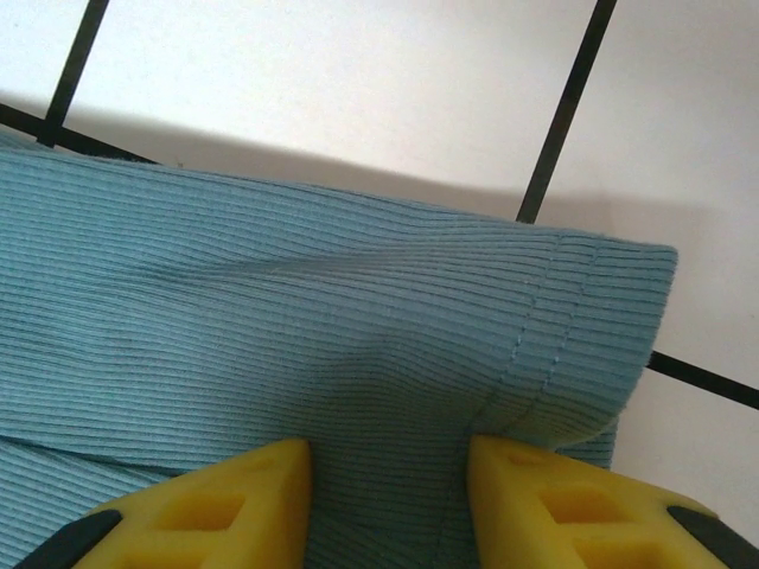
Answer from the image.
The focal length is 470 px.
measured fingertip distance to the teal cloth at x=196, y=319: 2 inches.
